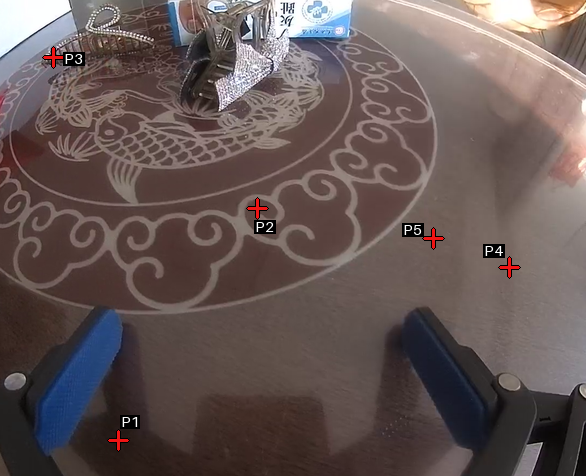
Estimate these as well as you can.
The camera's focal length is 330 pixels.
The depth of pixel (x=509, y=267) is 129 mm.
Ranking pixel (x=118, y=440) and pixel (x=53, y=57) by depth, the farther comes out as pixel (x=53, y=57).
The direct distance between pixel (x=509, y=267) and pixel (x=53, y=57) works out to 362 mm.
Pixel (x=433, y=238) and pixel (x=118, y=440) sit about 143 mm from each other.
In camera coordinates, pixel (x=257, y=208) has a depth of 135 mm.
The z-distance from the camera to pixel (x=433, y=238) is 134 mm.
